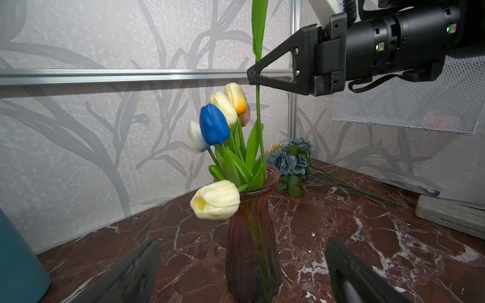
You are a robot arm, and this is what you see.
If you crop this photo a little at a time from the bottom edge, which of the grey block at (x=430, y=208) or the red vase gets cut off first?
The red vase

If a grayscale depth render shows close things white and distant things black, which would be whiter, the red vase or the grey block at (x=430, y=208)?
The red vase

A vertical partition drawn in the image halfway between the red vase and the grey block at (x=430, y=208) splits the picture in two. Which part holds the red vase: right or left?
Left

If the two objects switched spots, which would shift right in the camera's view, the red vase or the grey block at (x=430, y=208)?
The red vase

